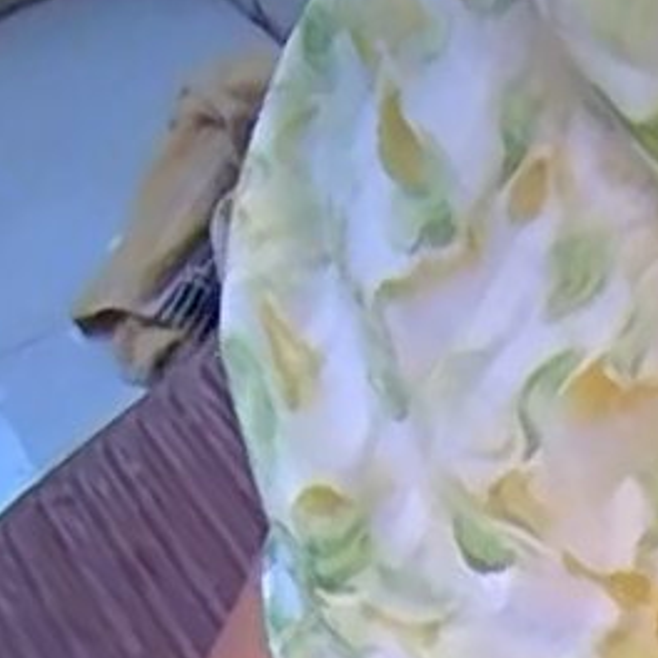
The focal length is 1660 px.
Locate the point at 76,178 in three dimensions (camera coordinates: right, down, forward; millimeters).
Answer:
(-162, -97, 1079)

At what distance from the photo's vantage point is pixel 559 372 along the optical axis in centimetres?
21.1

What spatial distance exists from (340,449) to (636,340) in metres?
0.06

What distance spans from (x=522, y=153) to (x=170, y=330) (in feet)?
1.75

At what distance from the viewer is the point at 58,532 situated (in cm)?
51.6

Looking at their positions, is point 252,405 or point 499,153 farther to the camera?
point 252,405

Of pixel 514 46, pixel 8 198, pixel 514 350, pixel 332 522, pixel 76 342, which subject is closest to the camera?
pixel 514 46

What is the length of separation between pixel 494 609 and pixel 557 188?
0.221ft

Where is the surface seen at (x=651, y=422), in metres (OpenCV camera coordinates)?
(0.041, 0.012, 0.209)

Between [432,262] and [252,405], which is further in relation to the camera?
[252,405]

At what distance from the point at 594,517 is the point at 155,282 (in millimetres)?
522

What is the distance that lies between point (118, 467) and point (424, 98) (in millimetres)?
334

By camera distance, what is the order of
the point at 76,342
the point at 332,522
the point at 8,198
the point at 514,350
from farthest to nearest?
the point at 8,198
the point at 76,342
the point at 332,522
the point at 514,350

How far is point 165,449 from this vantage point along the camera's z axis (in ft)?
1.70

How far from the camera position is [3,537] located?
529 mm

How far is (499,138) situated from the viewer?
0.20m

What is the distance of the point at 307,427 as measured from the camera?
0.24 metres

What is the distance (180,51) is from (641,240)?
3.069ft

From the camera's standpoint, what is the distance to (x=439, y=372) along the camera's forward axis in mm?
218

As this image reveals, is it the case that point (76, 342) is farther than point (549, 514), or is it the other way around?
point (76, 342)

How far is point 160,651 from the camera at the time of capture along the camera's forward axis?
0.48 m

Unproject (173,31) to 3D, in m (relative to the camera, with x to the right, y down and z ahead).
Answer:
(-0.102, -0.195, 1.089)

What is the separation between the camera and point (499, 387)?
21.4 centimetres
